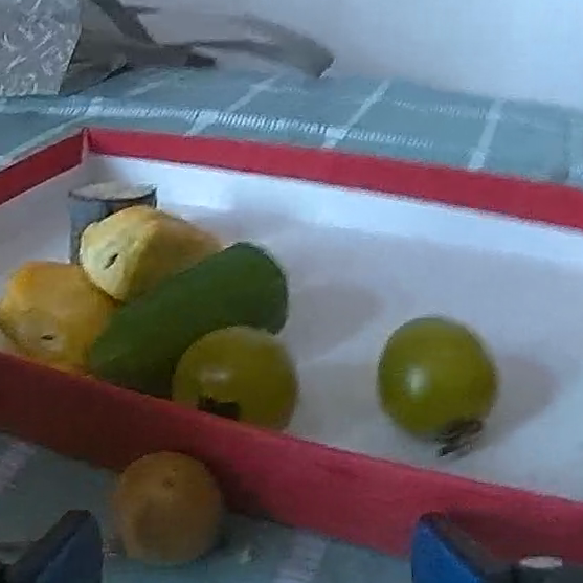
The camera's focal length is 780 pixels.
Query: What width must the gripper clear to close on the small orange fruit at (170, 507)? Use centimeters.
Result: 2.7
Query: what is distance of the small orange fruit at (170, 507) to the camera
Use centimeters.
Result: 17.3
